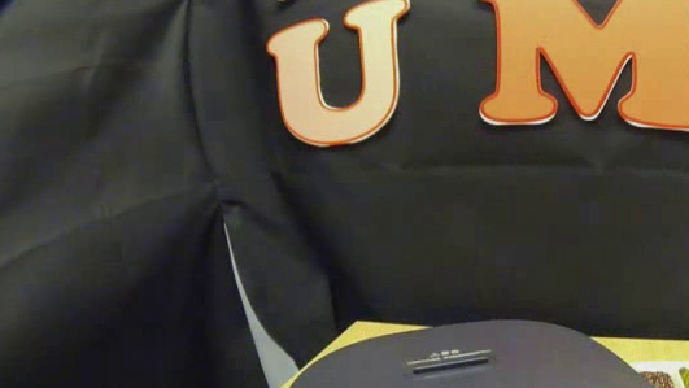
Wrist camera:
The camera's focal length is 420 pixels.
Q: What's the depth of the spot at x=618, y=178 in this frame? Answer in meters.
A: approximately 0.522 m
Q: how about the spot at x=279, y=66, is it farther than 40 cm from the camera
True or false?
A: true
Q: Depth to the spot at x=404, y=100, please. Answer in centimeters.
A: approximately 70.6 cm
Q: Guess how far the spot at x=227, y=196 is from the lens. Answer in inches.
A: approximately 41.2 in
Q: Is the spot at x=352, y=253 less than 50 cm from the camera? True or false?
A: false
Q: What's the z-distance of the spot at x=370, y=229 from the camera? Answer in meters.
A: approximately 0.827 m
